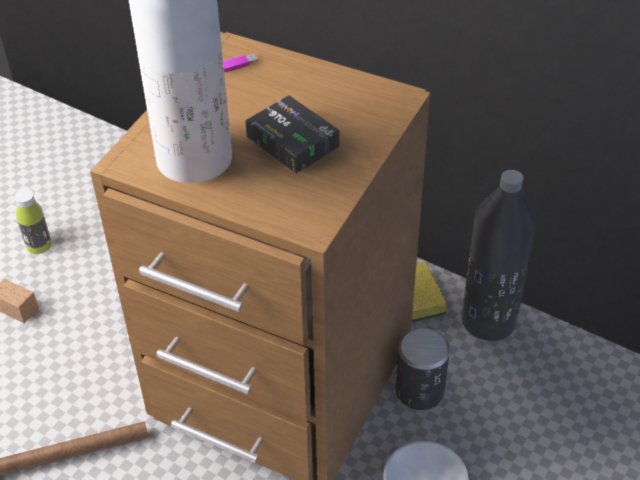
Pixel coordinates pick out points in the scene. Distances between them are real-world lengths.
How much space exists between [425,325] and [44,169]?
2.536ft

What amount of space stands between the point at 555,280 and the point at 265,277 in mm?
1044

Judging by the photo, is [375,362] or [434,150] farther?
[434,150]

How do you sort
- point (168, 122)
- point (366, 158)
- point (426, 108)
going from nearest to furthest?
point (168, 122), point (366, 158), point (426, 108)

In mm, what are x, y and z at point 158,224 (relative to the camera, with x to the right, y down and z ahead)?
(-184, -18, 1197)

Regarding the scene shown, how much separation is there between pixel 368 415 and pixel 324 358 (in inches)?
13.26

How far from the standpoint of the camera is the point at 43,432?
154.6 centimetres

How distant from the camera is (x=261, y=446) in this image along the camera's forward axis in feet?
4.740

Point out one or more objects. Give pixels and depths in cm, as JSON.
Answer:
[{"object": "box", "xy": [292, 133], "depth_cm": 120.9}]

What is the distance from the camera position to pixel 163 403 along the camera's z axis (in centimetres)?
149.2

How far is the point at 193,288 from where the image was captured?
3.913 feet

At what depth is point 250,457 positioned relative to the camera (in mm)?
1407

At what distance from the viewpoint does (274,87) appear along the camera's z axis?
1.310m

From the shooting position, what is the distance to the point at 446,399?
5.173ft

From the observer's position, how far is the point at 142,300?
132.6 cm

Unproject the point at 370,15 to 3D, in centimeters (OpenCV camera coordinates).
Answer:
(9.1, -40.5, 189.6)

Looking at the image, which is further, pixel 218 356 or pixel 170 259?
pixel 218 356

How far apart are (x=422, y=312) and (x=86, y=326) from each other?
1.761ft
